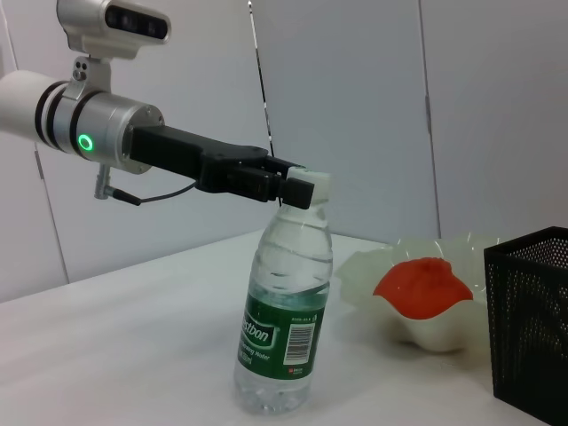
If I'm looking through this camera, how far away is point x=71, y=405, in millimeters? A rough figure will do. Answer in a sentence.
It's about 460 mm away.
What's the extra depth of point x=260, y=15 beyond point x=466, y=32, in millimeters? A rough figure will do. Tell me briefly.
By about 330 mm.
Tell me the distance from the viewpoint to point x=233, y=32. (Unit: millimeters) A rough figure will do. Answer in a sentence.
It's roughly 950 mm from the lens.
Is it the case that point x=347, y=159 is closer to the camera than point x=407, y=372? Return a boolean.
False
Would you say point x=272, y=304 lies more than 890 mm from where the camera is? Return a boolean.
False
Checking: how far is point x=233, y=32 from point x=347, y=159, in millimeters? A rough figure will do. Tell me briefly.
Just about 321 mm.
how far away is point x=407, y=372 from point x=71, y=405
(Unit: millimeters) A rough figure will do. Tell me briefly.
Around 283 mm.
